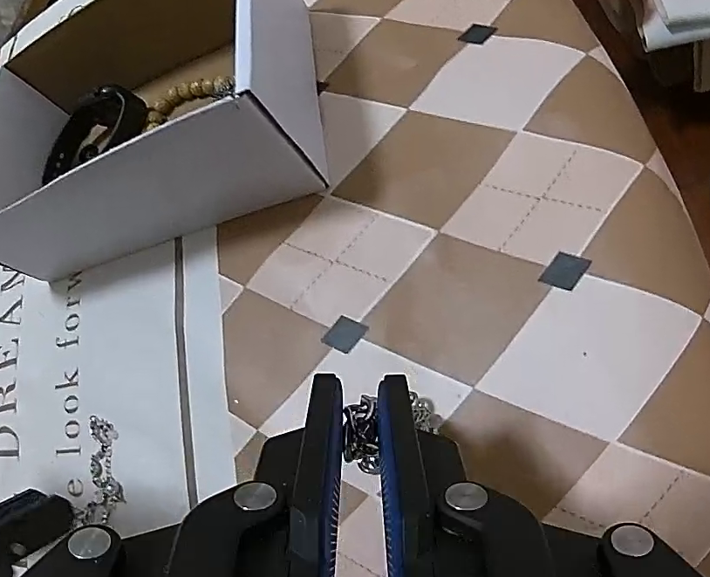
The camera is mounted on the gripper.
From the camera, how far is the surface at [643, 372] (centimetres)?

about 15.0 cm

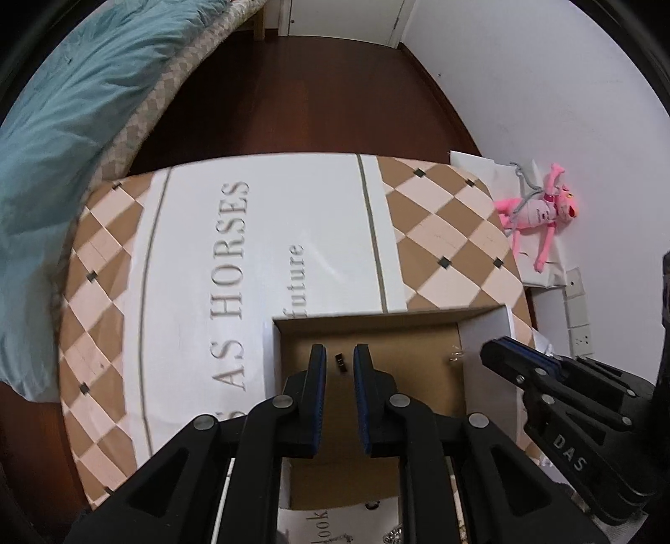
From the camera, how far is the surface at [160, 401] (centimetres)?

about 16.5 cm

